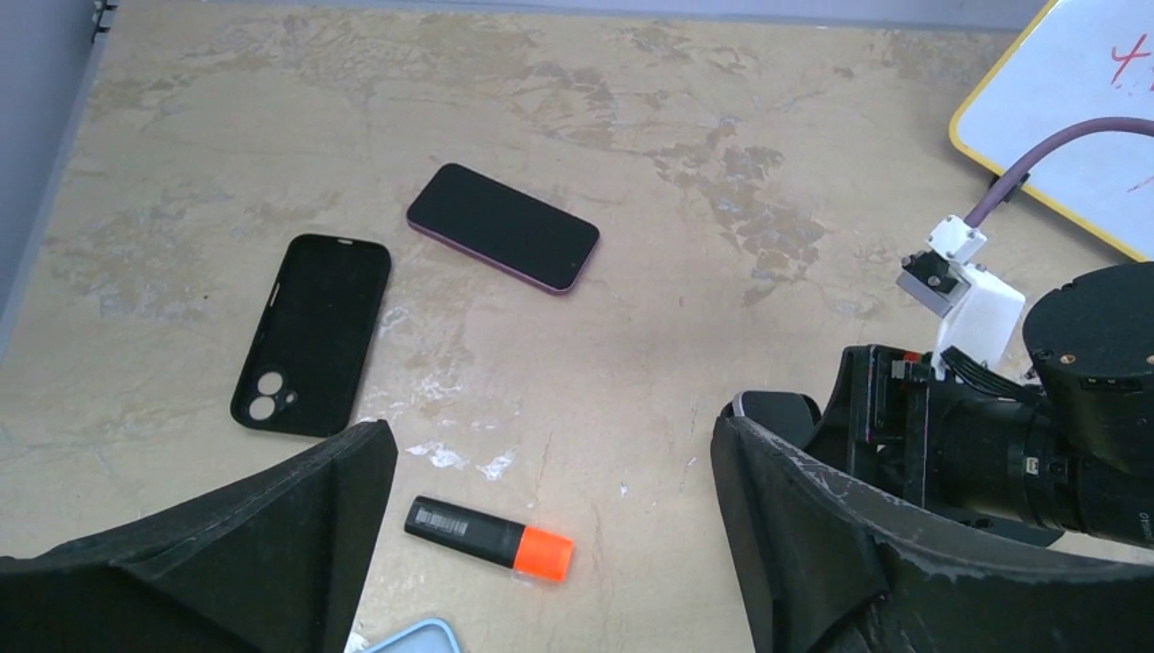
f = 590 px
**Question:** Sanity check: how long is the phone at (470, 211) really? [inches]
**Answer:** It comes to about 6in.

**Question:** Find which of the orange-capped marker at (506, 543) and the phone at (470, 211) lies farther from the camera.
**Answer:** The phone, I'd say.

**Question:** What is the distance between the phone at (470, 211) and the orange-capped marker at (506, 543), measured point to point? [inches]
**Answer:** Roughly 10in in a straight line.

